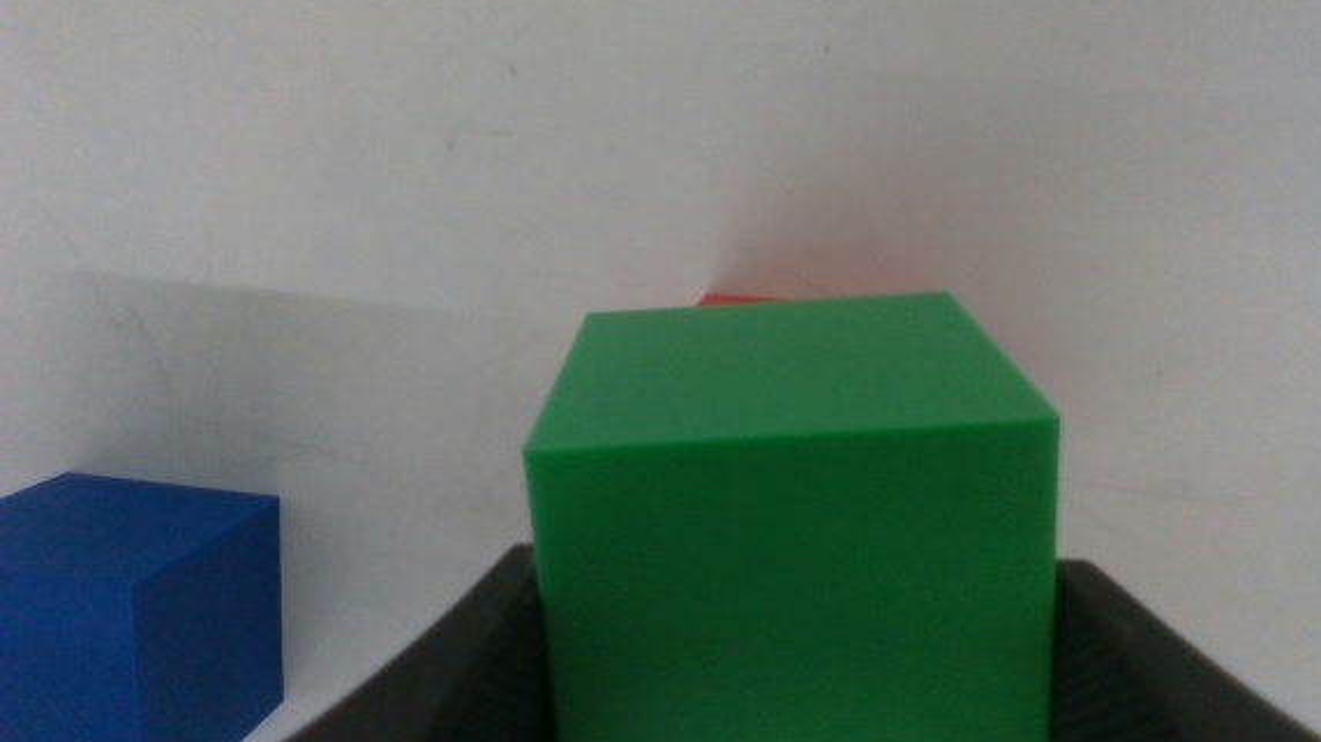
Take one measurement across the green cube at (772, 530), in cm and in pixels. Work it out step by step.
Physical span ~ 5.1 cm
Endpoints: (534, 530), (1054, 530)
Apparent span = 1054 - 534 = 520 px
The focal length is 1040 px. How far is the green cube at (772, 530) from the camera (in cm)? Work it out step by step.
Distance from the camera = focal length * physical span / apparent span = 1040 * 5.1 / 520 = 10.2 cm
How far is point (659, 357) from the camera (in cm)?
13.0
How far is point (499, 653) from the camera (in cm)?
9.4
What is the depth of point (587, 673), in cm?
10.4
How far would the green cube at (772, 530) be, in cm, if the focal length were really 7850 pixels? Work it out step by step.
Distance from the camera = focal length * physical span / apparent span = 7850 * 5.1 / 520 = 77.0 cm
